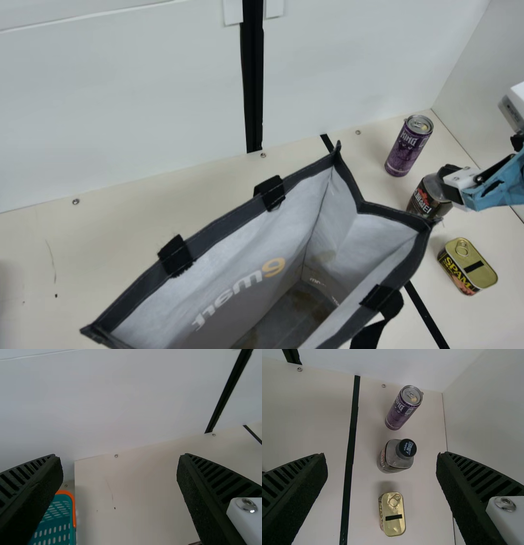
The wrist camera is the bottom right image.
range the black-capped bottle @ (395, 457) to the spot at (415, 497) (mm):
186
range the spot at (371, 423) to the spot at (316, 505) (mm):
267
range the spot at (471, 403) to the spot at (426, 520) (mm):
359
range the spot at (461, 432) to the spot at (298, 412) (mm):
473
depth of the black-capped bottle @ (395, 457) (mm):
336
the spot at (316, 505) camera depth (mm):
386
